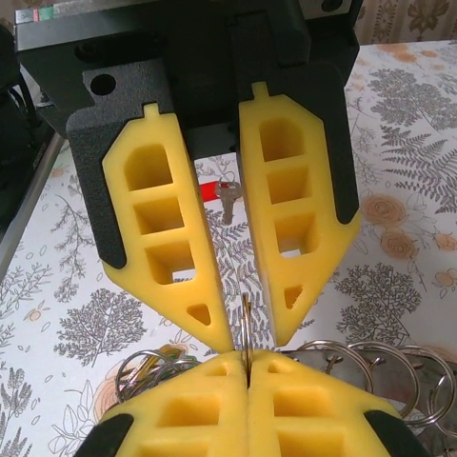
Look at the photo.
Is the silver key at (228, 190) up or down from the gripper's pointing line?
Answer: Down.
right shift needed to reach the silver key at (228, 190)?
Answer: No.
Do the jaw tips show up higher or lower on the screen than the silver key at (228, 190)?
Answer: Lower.
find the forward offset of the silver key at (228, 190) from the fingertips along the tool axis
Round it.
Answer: About 10 in.
